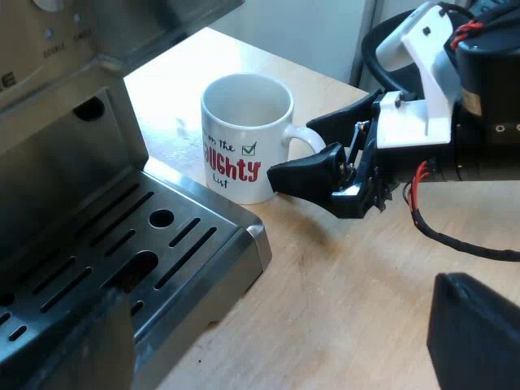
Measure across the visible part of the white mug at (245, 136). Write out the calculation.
Physical span ≈ 9.8 cm
Edge pixels: (205, 163), (293, 106)
Span in pixels = √((293 - 205)² + (163 - 106)²) = 105 px
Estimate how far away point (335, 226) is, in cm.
45.7
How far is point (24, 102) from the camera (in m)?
0.17
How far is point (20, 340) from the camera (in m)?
0.30
